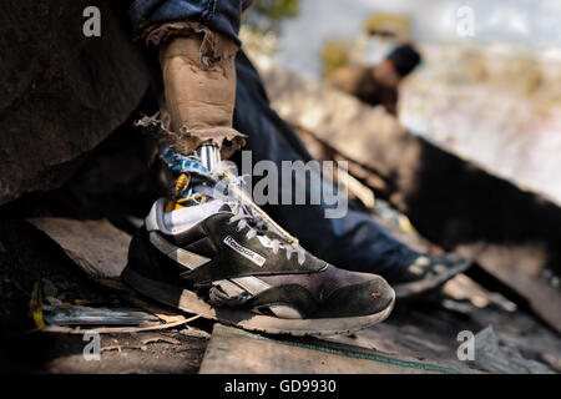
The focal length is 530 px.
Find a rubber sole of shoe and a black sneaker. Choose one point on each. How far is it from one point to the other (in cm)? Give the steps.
Rubber sole of shoe: at (248, 317), depth ≈ 56.1 cm
Black sneaker: at (248, 273), depth ≈ 55.8 cm
Difference across the image ≈ 4.7 cm
Depth difference = 56.1 - 55.8 = 0.3 cm
Total distance = √(difference across the image² + depth difference²) = √(4.7² + 0.3²) = 4.7 cm
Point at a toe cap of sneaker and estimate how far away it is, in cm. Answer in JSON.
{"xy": [359, 299], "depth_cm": 55.6}
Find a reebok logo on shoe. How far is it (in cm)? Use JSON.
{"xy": [244, 251], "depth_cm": 55.9}
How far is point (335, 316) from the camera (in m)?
0.56
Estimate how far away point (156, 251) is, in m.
0.58
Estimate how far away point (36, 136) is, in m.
0.64
